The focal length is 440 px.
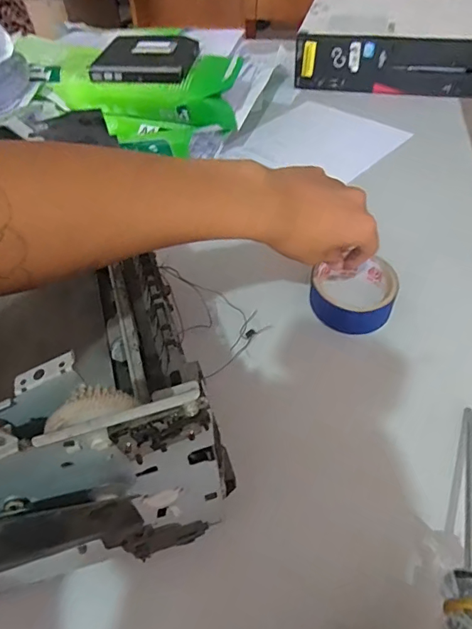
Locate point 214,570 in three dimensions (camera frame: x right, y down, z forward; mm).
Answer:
(-15, 171, 297)

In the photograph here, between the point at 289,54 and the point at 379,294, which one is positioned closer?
the point at 379,294

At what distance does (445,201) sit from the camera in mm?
597

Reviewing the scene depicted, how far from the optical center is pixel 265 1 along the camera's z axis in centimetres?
169.3

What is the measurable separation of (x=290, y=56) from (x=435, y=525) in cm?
87.3

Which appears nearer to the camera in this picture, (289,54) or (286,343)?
(286,343)

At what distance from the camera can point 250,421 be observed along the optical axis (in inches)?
14.95

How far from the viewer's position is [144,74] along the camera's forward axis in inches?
23.98

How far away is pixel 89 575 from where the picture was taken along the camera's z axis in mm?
298

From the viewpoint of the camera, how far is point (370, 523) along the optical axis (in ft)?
1.082

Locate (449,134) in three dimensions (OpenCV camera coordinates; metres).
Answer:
(0.341, -0.289, 0.708)

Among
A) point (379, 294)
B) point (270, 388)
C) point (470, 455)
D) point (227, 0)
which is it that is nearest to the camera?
point (470, 455)

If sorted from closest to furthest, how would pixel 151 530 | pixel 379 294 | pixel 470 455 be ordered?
pixel 151 530 → pixel 470 455 → pixel 379 294

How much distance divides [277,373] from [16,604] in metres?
0.260

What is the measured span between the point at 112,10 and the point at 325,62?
1809 millimetres

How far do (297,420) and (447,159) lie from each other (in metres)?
0.496

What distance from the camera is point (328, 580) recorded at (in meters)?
0.301

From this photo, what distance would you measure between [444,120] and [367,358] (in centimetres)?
52.5

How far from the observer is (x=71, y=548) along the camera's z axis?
0.794 ft

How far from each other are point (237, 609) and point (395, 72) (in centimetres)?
86.8

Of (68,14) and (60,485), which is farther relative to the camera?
(68,14)

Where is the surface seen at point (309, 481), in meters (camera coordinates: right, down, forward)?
(0.058, 0.133, 0.353)

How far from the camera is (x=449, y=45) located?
0.763 metres
